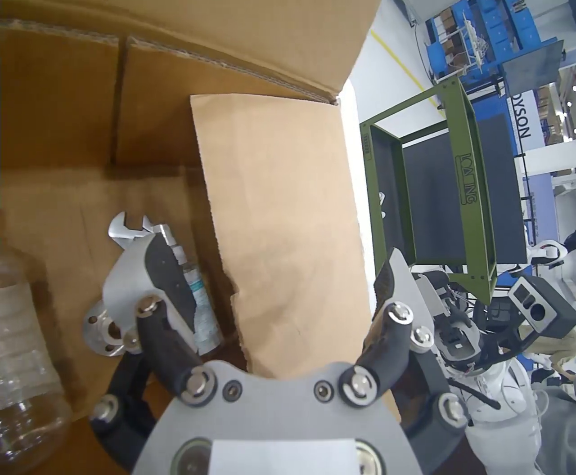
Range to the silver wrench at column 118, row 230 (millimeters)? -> About 198 mm.
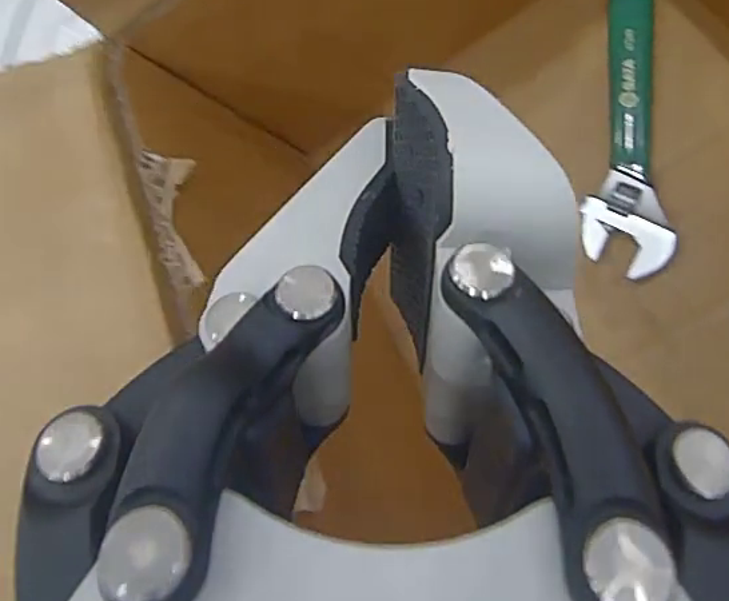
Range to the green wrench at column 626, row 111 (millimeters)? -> About 285 mm.
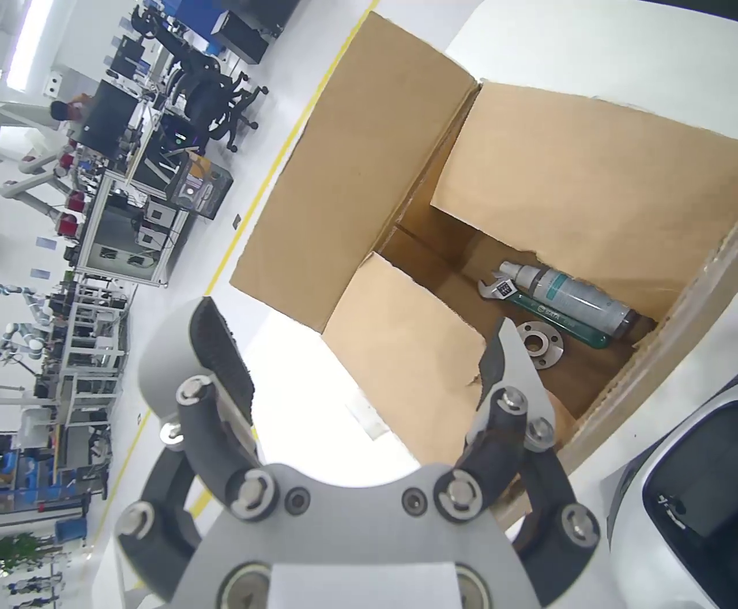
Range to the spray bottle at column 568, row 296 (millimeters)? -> About 285 mm.
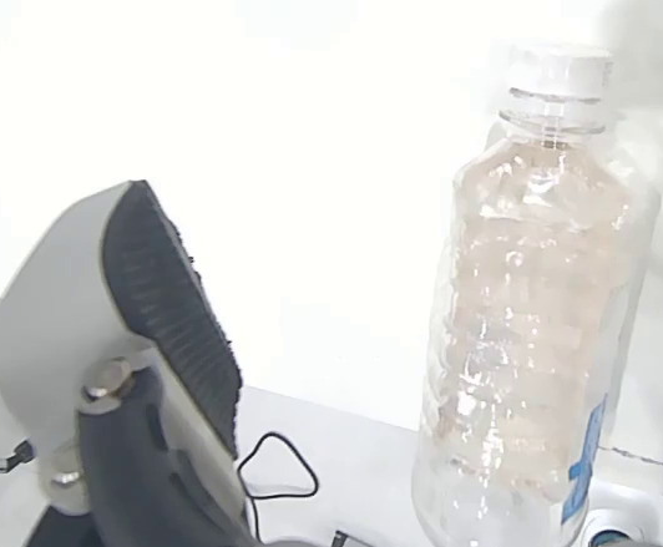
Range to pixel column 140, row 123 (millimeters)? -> About 273 mm.
